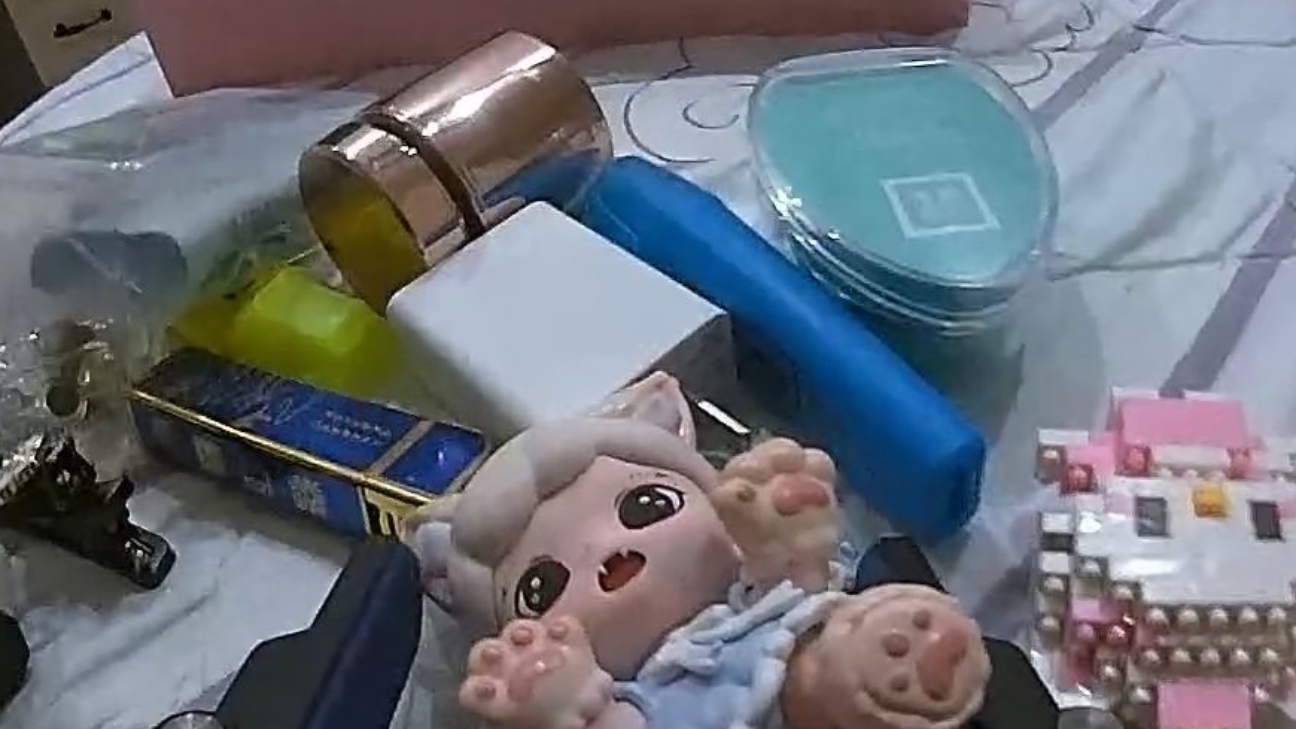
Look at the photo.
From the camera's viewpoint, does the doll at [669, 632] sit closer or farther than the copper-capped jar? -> closer
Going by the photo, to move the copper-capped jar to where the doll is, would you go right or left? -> right
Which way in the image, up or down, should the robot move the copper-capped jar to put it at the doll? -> down
